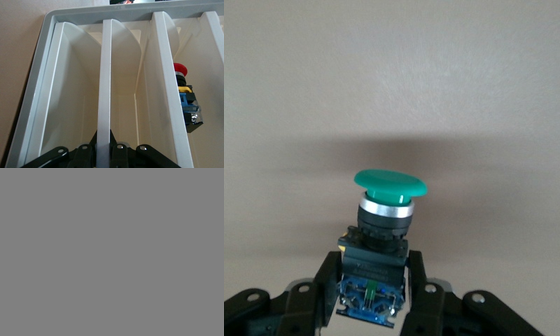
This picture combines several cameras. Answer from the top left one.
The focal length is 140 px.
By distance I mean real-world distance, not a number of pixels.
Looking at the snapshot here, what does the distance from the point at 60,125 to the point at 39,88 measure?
5.4cm

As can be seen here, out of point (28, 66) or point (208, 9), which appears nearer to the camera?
point (28, 66)

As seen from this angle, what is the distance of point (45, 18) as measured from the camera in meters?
0.18

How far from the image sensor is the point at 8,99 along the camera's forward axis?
0.12 meters

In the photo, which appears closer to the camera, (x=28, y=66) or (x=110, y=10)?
(x=28, y=66)

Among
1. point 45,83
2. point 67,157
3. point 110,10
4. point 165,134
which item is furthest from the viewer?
point 110,10

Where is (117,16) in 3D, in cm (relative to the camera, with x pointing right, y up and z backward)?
(0.6, 9.6, -18.6)

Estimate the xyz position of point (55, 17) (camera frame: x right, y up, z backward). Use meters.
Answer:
(-0.080, 0.094, -0.187)

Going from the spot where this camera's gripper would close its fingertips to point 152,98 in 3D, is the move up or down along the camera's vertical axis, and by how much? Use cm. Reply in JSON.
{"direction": "up", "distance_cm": 4.4}

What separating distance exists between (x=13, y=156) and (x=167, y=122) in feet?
0.48

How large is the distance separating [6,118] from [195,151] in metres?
0.24

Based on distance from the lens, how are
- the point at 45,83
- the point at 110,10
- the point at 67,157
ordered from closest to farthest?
the point at 67,157 < the point at 45,83 < the point at 110,10

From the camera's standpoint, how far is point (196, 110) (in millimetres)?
136

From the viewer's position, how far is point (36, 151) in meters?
0.13

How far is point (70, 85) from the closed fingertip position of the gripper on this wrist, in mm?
94

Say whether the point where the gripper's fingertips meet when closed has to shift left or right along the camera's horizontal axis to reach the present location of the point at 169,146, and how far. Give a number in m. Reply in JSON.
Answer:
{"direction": "right", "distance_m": 0.063}

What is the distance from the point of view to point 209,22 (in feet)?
0.57

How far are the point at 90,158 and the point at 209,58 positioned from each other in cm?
18.1

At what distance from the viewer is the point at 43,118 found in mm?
142

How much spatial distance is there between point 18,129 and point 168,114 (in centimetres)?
14.7

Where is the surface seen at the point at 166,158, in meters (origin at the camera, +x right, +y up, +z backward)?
(0.039, -0.054, -0.099)

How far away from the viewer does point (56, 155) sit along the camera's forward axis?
0.11m

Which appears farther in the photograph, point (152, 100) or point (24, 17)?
point (152, 100)

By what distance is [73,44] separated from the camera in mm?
219

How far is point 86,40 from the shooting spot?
21.7 centimetres

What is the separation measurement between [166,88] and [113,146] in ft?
0.25

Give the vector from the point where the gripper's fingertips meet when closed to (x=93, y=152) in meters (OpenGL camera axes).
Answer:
(-0.008, 0.000, 0.038)
